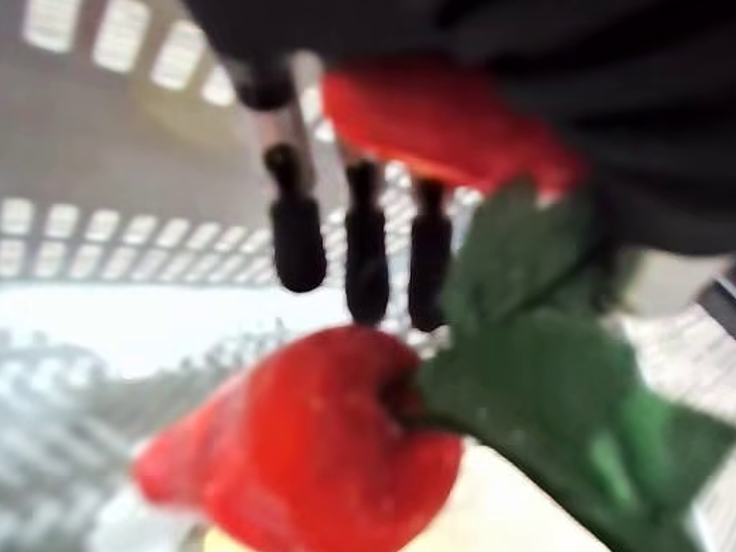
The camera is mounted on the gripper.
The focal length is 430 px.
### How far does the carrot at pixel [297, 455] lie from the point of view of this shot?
3.4 in.

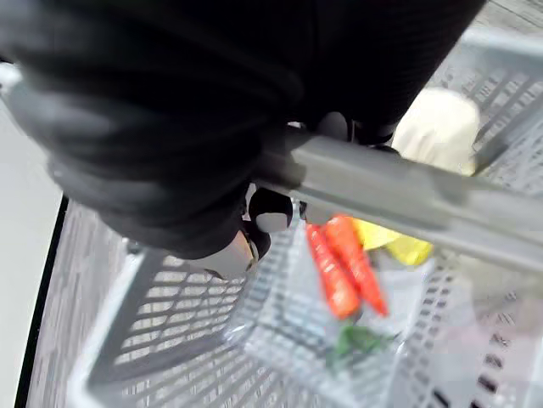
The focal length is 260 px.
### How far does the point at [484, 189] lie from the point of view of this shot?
2.7 in.

